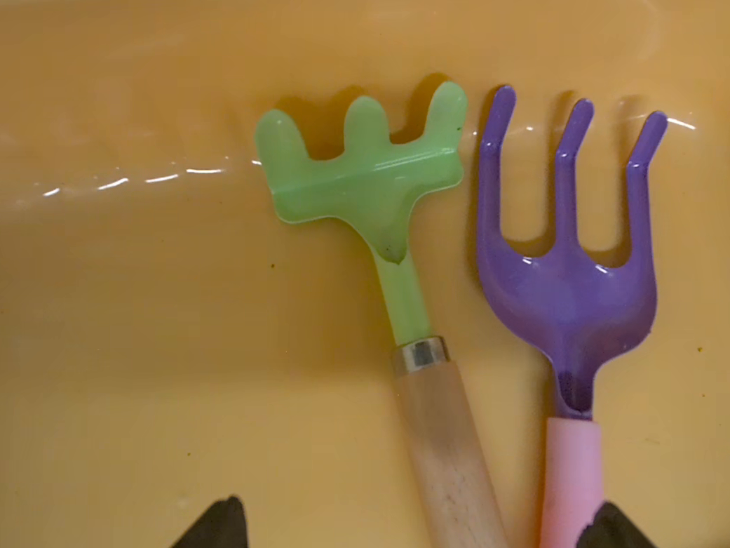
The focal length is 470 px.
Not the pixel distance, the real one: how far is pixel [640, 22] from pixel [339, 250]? 12.7 centimeters
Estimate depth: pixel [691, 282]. 18.3 centimeters
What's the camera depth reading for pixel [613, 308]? 17.0 centimeters
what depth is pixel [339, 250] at 17.4 centimeters
